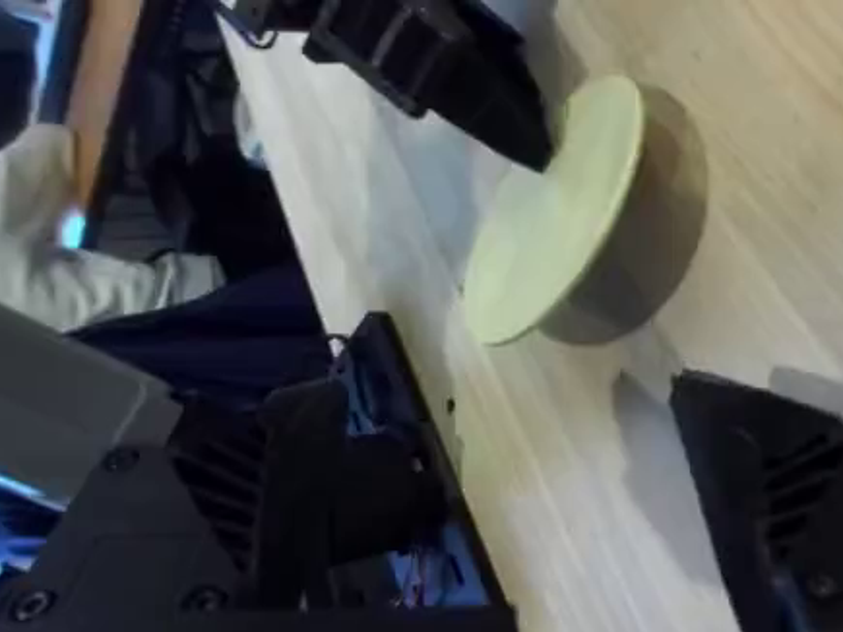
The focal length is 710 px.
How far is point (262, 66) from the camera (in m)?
0.55
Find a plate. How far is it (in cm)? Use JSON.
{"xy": [553, 214], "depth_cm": 28.2}
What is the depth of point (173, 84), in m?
2.25
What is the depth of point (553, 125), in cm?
30.6
